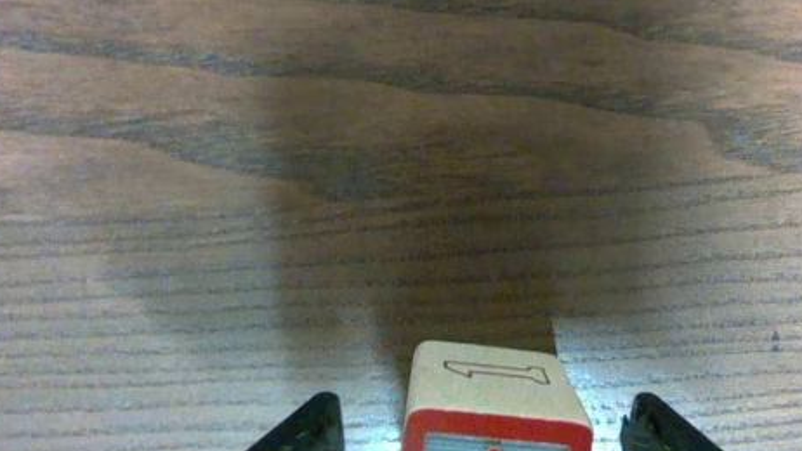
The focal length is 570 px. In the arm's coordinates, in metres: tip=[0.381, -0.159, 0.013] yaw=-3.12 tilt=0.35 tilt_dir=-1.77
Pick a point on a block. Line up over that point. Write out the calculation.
Block: pixel (497, 427)
Going straight down, the gripper lands at: (474, 427)
Error right in the image ≈ 0.003 m
Error up in the image ≈ 0.004 m
Image right, in the arm's axes = (cos(yaw), sin(yaw)) = (cos(-3.12), sin(-3.12)) = (-1.000, -0.022)
Image up, in the arm's axes = (-sin(yaw), cos(yaw)) = (0.022, -1.000)
Move = error right × image right + error up × image up = 0.003 × (-1.000, -0.022) + 0.004 × (0.022, -1.000) = (-0.003, -0.004) m
Goal = tip + move = (0.381, -0.159) + (-0.003, -0.004) = (0.378, -0.163) m
Distance to move = √((-0.003)² + (-0.004)²) = 0.005 m
Lined up before moving (within 0.02 m)? 0.005 < 0.02, so yes
